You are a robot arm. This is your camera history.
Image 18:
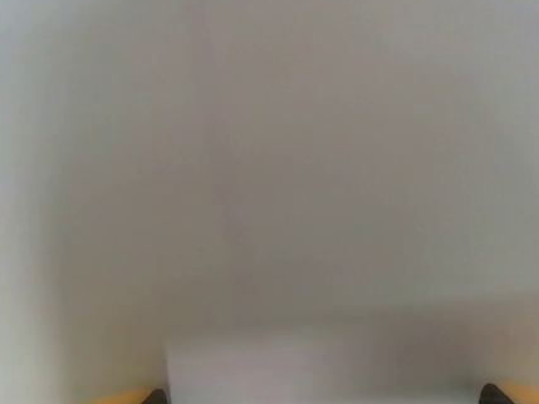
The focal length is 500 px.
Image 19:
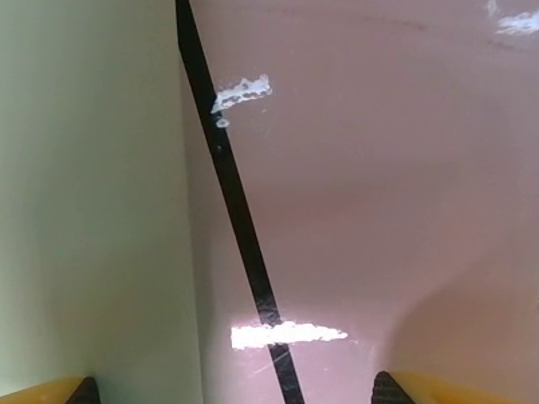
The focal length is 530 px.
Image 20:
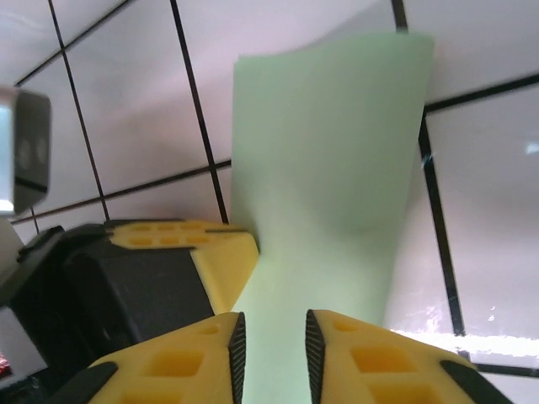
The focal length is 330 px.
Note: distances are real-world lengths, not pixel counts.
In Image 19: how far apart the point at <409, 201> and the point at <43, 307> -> 7.3 centimeters
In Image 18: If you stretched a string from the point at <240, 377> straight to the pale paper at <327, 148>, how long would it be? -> 4.7 centimeters
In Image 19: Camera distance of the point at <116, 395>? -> 10.7 centimeters
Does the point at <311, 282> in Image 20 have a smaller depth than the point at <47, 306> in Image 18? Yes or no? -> No
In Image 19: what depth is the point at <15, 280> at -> 10.3 centimeters
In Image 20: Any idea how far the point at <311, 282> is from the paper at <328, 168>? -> 5.4 centimeters
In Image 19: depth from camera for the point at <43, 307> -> 10.3 centimeters
